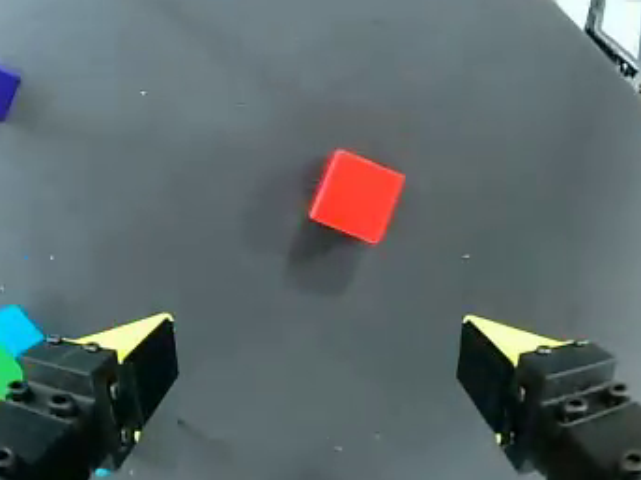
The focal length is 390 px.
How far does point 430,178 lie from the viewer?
18.6cm

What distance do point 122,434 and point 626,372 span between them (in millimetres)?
299

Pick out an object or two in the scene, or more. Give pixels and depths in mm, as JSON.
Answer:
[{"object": "loose red cube", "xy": [356, 193], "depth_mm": 156}]

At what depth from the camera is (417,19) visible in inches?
6.88

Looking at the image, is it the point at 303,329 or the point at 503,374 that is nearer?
the point at 503,374

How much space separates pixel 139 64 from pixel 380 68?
124 millimetres

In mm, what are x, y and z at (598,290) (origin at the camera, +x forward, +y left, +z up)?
(198, -170, -38)

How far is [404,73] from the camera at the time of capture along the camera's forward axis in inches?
7.02

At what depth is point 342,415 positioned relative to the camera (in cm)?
20.1

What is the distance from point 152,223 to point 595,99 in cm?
26.0

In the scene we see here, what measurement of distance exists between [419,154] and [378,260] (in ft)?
0.182

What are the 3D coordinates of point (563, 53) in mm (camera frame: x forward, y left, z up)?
(179, -144, 103)

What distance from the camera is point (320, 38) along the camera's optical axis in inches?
6.87

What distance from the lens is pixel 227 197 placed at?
0.183 m

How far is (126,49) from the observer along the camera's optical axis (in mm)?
171

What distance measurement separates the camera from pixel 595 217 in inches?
7.56

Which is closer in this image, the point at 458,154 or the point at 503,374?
the point at 503,374
